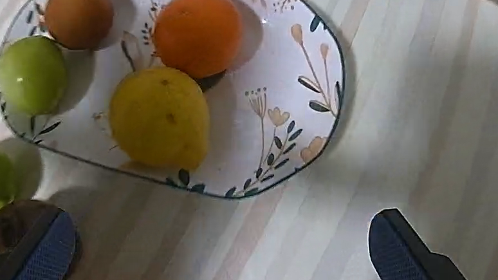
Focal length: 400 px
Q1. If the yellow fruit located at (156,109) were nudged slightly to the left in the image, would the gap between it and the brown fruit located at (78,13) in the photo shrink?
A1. Yes

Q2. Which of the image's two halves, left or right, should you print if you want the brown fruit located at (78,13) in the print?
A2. Left

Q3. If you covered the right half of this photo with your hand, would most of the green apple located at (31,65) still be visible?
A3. Yes

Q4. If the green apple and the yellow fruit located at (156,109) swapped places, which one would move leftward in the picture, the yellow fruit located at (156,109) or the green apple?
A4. The yellow fruit

